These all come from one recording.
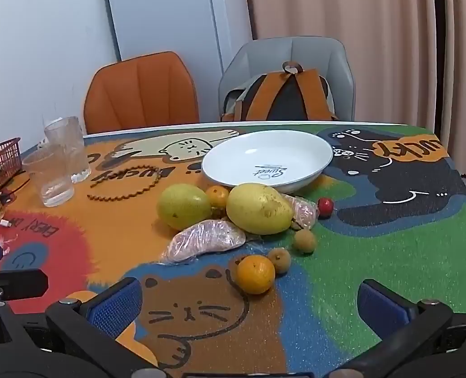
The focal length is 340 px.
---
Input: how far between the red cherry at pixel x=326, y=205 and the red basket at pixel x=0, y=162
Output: 81.3 cm
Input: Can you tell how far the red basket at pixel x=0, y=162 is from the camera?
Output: 74.0 cm
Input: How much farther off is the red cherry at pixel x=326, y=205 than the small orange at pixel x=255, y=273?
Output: 10.0 cm
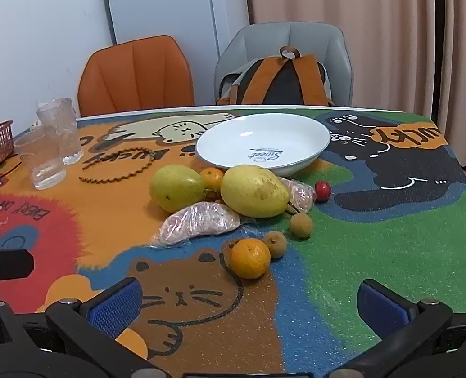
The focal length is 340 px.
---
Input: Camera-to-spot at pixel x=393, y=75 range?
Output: 157.4 cm
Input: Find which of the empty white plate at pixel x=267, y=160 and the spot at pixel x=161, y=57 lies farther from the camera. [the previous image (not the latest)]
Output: the spot at pixel x=161, y=57
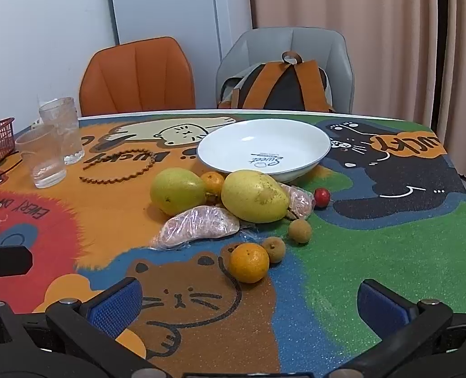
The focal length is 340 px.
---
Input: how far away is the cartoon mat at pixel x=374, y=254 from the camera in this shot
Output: 34.1 cm
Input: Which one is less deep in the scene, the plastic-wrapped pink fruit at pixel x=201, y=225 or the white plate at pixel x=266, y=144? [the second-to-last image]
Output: the plastic-wrapped pink fruit
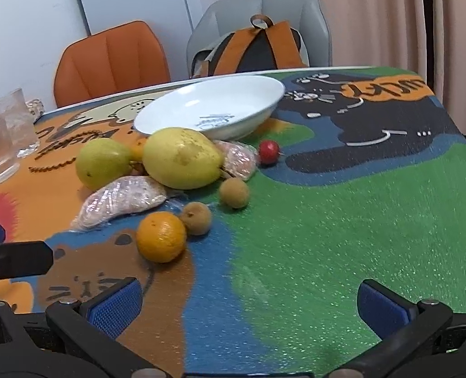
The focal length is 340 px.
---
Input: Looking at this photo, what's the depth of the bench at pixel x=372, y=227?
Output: 24.4 cm
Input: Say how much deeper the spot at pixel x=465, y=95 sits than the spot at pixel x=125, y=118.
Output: 84.0 cm
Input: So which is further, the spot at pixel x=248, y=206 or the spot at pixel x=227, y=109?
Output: the spot at pixel x=227, y=109
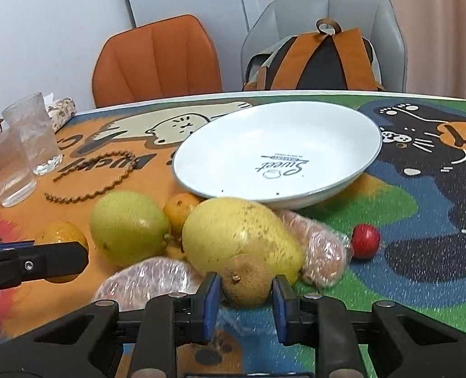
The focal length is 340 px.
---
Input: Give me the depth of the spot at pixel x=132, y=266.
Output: 23.9 cm
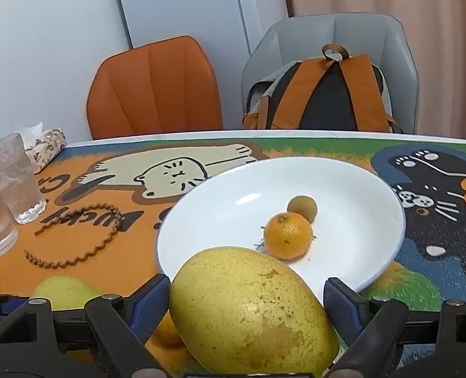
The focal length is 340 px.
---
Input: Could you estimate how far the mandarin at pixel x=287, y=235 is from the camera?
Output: 26.3 cm
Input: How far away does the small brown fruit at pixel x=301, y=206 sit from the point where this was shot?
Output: 29.8 cm
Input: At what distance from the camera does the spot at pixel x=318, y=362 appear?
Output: 10.3 cm
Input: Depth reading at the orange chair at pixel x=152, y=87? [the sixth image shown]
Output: 114.7 cm
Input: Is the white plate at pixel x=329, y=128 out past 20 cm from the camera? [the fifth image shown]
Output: yes
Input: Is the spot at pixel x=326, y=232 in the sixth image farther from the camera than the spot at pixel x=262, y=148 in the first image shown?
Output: no
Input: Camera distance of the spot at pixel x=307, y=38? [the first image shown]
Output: 106.5 cm
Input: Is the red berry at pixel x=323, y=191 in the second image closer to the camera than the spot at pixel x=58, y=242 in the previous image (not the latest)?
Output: no
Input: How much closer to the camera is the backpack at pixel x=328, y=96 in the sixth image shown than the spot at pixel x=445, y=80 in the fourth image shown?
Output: 72.7 cm
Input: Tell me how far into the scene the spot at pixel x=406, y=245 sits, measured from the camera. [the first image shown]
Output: 35.3 cm
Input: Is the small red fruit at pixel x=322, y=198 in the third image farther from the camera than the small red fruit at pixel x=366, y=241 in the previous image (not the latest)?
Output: yes
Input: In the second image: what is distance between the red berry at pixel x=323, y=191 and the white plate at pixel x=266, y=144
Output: 18.3 cm
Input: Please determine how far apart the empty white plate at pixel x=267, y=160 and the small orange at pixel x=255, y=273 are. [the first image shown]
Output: 29.3 cm
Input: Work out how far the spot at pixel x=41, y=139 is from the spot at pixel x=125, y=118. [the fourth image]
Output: 22.7 cm
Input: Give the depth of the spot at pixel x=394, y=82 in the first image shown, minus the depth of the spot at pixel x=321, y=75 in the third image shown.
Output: 62.3 cm
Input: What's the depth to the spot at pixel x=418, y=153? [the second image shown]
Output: 49.8 cm
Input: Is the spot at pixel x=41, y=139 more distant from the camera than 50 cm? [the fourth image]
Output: yes
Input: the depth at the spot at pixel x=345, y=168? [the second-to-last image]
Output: 31.4 cm
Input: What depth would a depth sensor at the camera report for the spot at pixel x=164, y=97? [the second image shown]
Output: 132.8 cm
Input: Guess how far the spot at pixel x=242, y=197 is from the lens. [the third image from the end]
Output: 28.8 cm
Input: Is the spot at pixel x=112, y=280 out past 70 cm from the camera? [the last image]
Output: no
